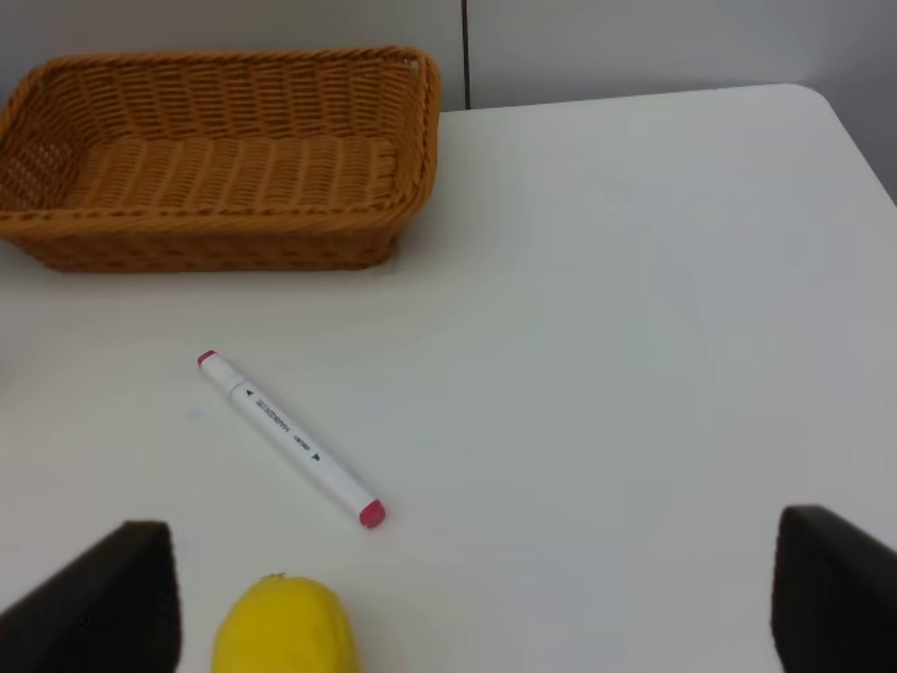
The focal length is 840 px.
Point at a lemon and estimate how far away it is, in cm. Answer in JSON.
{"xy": [282, 633], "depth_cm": 33.4}
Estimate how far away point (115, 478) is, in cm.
44.6
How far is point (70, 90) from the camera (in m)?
0.596
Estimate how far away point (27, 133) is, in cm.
55.9
